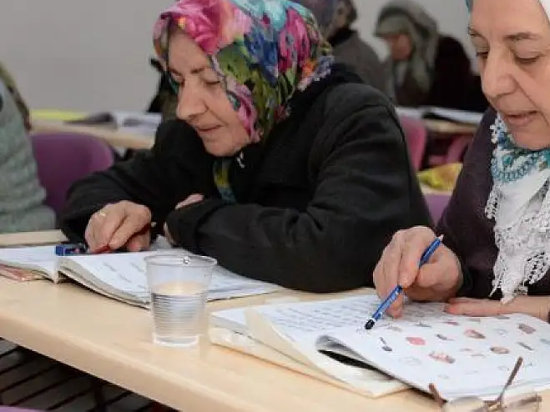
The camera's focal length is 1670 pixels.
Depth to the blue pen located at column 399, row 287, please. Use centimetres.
158.9 centimetres

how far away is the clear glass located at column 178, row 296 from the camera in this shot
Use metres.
1.508 metres

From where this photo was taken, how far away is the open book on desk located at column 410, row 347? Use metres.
1.431 metres

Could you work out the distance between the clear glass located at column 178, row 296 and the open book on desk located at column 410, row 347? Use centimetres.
22.9 centimetres

